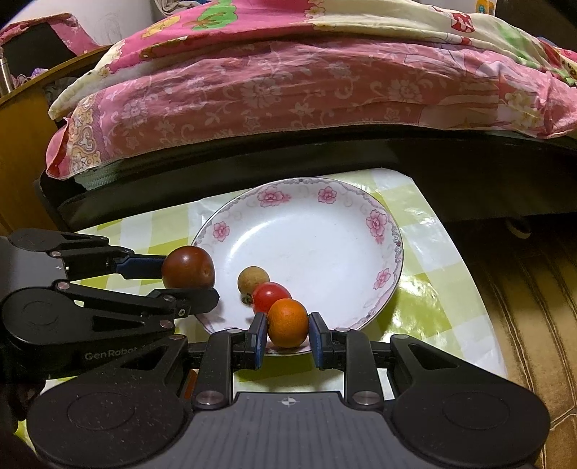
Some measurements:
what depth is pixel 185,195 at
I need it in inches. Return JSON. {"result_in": 12.9}
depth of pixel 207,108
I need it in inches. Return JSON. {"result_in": 10.2}
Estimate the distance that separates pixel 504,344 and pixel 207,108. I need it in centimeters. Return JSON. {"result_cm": 63.3}
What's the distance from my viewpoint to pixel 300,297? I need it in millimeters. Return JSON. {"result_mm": 215}
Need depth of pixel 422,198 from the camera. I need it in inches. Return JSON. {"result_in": 10.3}
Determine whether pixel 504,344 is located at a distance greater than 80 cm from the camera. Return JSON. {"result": false}
